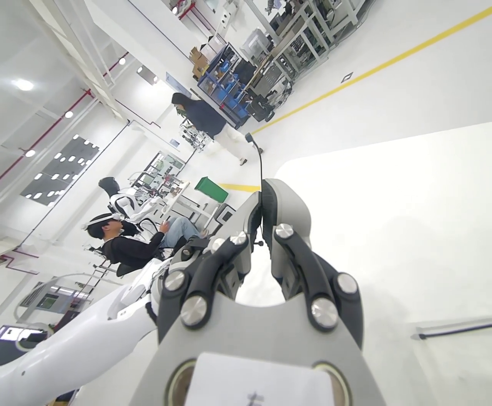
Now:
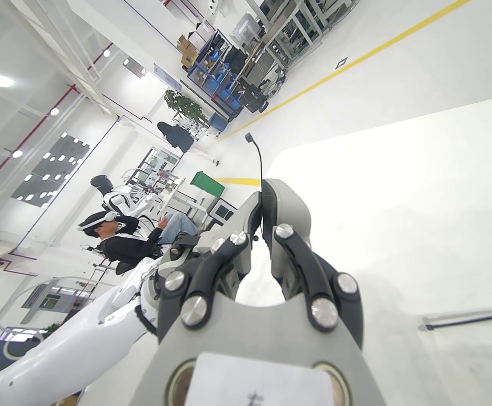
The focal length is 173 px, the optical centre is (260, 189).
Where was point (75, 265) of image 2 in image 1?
[76, 265]
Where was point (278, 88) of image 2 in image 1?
[285, 99]
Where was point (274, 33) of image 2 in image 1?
[283, 47]
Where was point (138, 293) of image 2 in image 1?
[148, 291]
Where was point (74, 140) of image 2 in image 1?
[85, 142]
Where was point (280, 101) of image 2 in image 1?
[286, 111]
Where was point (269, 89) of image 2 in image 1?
[275, 100]
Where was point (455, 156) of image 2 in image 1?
[450, 175]
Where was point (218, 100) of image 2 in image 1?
[226, 109]
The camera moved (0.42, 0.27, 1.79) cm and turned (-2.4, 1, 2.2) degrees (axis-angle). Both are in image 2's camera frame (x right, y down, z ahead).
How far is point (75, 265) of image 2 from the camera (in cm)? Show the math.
In image 1: (76, 265)
Lens distortion: small
Without the rotation = (76, 265) rotated by (2.4, -1, -2.2) degrees = (76, 265)
Shift in x = 76 − 75 = 1 px, too small to triangulate
Depth ≈ 459.3 cm
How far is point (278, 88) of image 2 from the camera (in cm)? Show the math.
In image 1: (285, 99)
Lens distortion: small
Without the rotation = (285, 99) rotated by (2.4, -1, -2.2) degrees = (279, 89)
Shift in x = 279 − 278 = 1 px, too small to triangulate
Depth ≈ 346.5 cm
